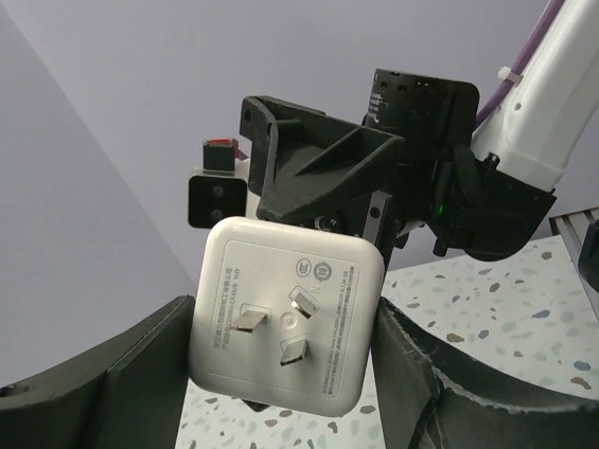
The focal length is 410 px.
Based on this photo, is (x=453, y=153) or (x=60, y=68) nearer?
(x=453, y=153)

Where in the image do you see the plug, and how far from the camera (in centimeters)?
(282,319), 12.7 centimeters

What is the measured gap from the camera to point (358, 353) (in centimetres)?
12.4

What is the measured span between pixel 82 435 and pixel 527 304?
0.573 meters

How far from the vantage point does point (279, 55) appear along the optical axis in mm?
658

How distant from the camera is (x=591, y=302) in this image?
0.486m

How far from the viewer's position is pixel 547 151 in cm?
28.2

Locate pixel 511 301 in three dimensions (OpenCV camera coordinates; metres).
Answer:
(0.285, 0.103, 0.546)

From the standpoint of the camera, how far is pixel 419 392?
0.277 ft

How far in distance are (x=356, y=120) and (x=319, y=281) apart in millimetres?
580

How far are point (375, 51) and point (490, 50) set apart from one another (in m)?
0.158

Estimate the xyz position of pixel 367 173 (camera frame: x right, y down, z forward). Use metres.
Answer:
(0.029, -0.022, 0.178)

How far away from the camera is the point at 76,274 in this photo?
713 mm

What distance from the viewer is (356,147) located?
0.197 metres

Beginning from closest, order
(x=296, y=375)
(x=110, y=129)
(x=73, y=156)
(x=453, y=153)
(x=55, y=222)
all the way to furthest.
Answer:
(x=296, y=375)
(x=453, y=153)
(x=55, y=222)
(x=73, y=156)
(x=110, y=129)

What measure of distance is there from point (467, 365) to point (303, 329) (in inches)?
2.12

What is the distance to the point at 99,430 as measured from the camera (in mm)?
72

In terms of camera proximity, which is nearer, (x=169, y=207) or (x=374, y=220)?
(x=374, y=220)
